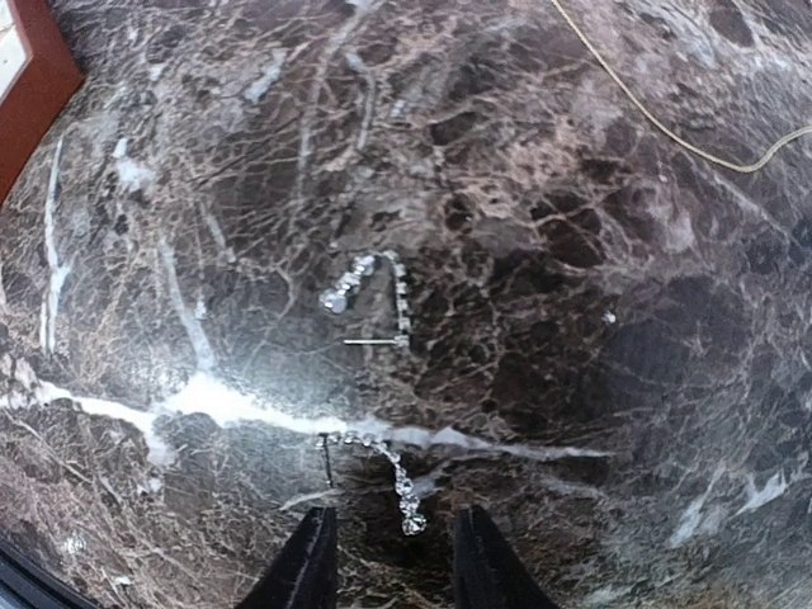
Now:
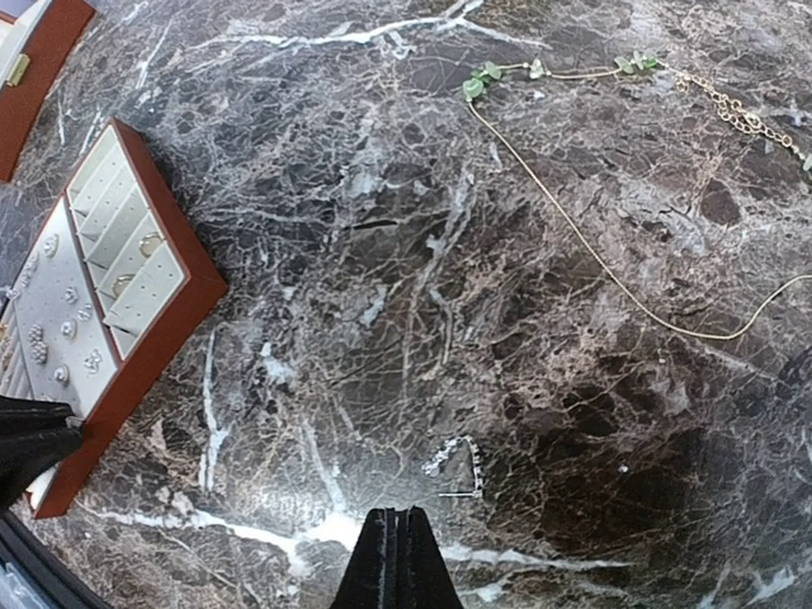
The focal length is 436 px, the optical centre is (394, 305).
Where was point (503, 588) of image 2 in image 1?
[436, 482]
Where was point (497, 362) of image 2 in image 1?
[438, 148]
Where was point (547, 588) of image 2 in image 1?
[498, 483]
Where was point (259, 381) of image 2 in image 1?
[108, 191]
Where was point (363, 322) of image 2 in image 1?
[249, 97]
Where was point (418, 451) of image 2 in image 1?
[315, 275]
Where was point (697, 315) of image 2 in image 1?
[705, 133]
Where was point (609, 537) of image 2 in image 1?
[586, 414]
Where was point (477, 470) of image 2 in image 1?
[402, 304]
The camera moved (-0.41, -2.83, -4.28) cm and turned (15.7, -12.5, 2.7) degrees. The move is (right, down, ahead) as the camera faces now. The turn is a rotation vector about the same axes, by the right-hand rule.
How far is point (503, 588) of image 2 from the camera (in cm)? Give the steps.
In image 1: (436, 482)
Lens distortion: too large to triangulate
Depth by eye ≈ 12.2 cm
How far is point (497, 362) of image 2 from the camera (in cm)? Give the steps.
In image 1: (438, 148)
Lens distortion: small
With the camera's turn undone = (438, 148) rotated by (-15.7, 12.5, -2.7) degrees = (528, 266)
Disparity in y = 266 − 362 = -96 px
Pixels from centre = 266 − 305 = -39 px
Depth = (focal length × move down − pixels from centre × move ahead) ÷ disparity = (436 × (-2.83) − (-39) × (-4.28)) ÷ (-96) = (-1233.88 − 166.92) ÷ (-96) = -1400.8 ÷ (-96) = 14.6 cm
